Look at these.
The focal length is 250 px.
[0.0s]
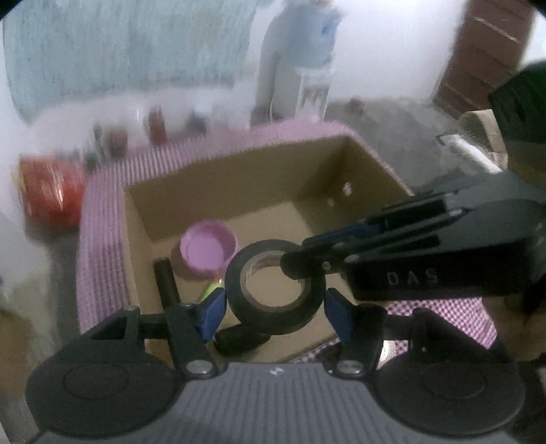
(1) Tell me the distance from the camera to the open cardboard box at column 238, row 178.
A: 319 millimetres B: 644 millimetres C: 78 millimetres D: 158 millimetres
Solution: A
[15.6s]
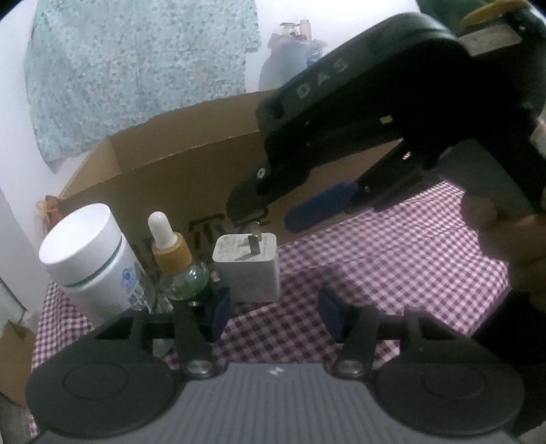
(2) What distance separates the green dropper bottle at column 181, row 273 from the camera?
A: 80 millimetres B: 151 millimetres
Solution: B
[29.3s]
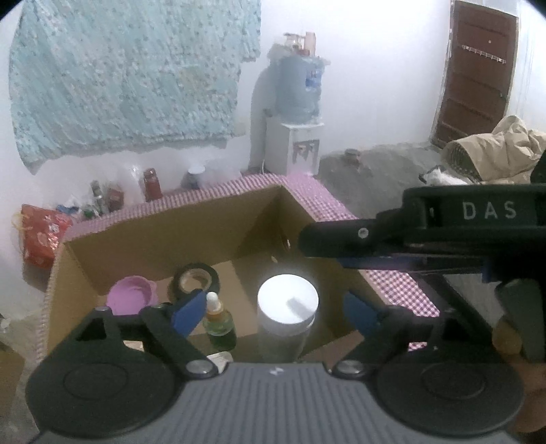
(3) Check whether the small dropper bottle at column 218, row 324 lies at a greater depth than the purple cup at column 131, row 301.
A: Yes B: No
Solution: B
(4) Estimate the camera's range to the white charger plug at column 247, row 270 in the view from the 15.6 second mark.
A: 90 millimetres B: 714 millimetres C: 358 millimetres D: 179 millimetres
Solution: D
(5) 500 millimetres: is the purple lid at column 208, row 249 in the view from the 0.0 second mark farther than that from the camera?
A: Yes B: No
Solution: B
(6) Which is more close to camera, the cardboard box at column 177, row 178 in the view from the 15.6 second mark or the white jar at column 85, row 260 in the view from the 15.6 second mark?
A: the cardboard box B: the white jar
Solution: B
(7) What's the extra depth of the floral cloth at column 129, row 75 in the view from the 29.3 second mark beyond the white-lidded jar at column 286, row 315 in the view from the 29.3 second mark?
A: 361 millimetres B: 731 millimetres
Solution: B
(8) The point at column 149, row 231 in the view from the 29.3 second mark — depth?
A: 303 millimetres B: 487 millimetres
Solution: A
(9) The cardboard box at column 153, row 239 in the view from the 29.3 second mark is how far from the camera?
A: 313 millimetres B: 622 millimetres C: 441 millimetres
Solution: A
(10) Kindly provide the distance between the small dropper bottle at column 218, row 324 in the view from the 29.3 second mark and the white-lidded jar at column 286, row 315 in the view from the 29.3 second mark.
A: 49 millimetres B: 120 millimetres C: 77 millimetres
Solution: C
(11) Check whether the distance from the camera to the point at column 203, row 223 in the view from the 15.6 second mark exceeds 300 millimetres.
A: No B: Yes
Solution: A
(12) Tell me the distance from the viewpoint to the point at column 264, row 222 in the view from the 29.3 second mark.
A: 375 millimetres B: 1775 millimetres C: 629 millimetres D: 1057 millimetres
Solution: A
